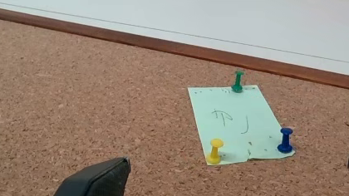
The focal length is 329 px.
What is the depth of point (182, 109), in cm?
21.0
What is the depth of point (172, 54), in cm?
26.9
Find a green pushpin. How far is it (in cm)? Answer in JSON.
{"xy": [237, 80], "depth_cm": 22.8}
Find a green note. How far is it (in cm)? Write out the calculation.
Location: (237, 125)
Edge pixels: (198, 127), (275, 118)
Apparent size = √((275 - 198)² + (127 - 118)²) = 78 px
True size ≈ 5.0 cm
Depth = focal length × true size / apparent size = 329 × 5.0 / 78 = 21.1 cm
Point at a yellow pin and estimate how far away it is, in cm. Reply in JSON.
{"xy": [215, 150], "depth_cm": 17.0}
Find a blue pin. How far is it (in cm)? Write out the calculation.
Location: (285, 140)
Edge pixels: (284, 127), (284, 153)
Apparent size = 153 - 127 = 26 px
True size ≈ 1.4 cm
Depth = focal length × true size / apparent size = 329 × 1.4 / 26 = 17.7 cm
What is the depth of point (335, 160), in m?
0.181
